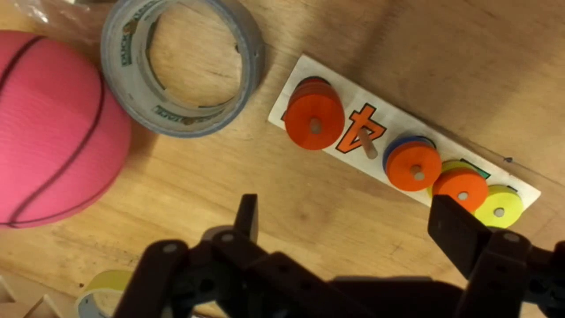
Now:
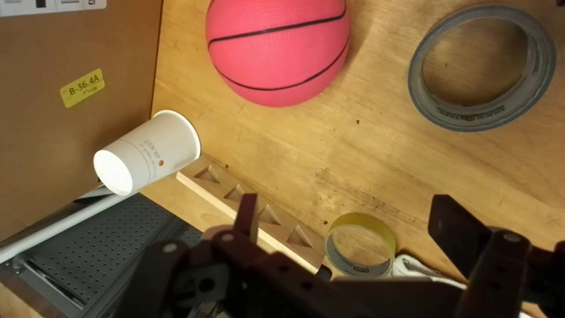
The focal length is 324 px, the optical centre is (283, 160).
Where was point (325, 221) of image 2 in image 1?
[81, 284]
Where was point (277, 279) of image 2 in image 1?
on the gripper
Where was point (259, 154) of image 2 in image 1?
out of view
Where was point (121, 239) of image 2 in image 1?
out of view
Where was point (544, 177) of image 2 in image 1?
[271, 215]
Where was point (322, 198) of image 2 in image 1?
[69, 259]
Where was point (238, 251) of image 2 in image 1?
on the gripper
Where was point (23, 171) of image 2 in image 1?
out of view
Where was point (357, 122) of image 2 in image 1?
hidden
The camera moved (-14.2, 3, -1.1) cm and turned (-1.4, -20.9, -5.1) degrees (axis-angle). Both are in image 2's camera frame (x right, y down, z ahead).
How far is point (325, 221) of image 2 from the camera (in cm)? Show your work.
Same point in image 1: (81, 284)
Lens distortion: small
Without the rotation = (81, 284) rotated by (1.4, 20.9, 5.1) degrees = (213, 248)
Shift in x = 213 - 325 = -112 px
Pixels from centre = 213 - 283 = -70 px
Depth = (focal length * move right - pixels from centre * move ahead) / shift = (324 * (-14.2) - (-70) * (-1.1)) / (-112) = (-4600.8 - 77) / (-112) = -4677.8 / (-112) = 41.8 cm
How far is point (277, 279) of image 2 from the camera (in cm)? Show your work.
Same point in image 1: it moves with the camera, so can't triangulate
Depth by eye: about 8.6 cm
